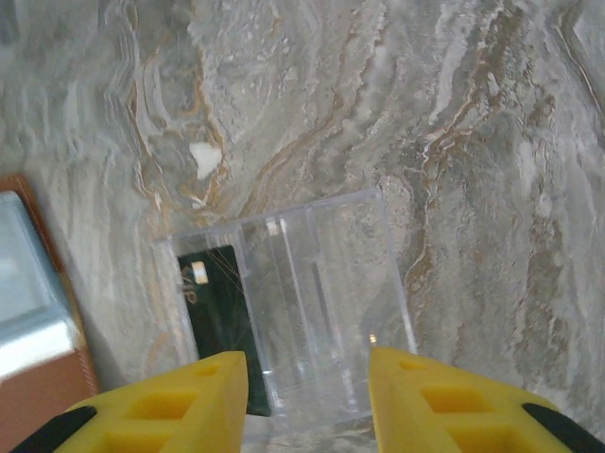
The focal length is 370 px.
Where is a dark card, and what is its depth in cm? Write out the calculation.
Position in the image: (213, 290)
Edge pixels: (196, 342), (251, 329)
Span in pixels = sqrt((251 - 196)**2 + (342 - 329)**2) = 57 px
True span ~ 2.9 cm
Distance from the camera = focal length * true span / span in pixels = 370 * 2.9 / 57 = 18.8 cm
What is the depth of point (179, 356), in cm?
21.2
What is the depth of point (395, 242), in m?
0.24
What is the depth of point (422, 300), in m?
0.24
